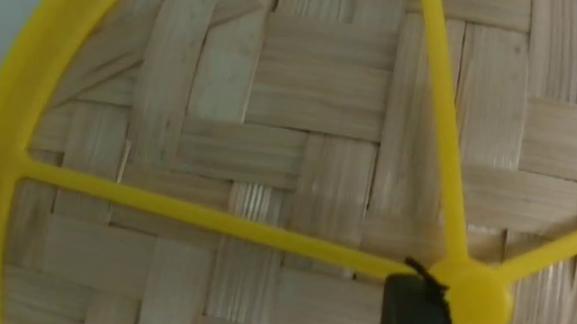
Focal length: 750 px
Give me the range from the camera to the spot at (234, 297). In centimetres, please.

16.2

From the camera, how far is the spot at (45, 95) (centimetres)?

17.6

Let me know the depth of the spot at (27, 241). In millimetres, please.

173

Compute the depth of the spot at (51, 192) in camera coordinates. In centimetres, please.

17.4

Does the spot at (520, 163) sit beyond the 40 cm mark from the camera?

No.

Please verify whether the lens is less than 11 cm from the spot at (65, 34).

No.

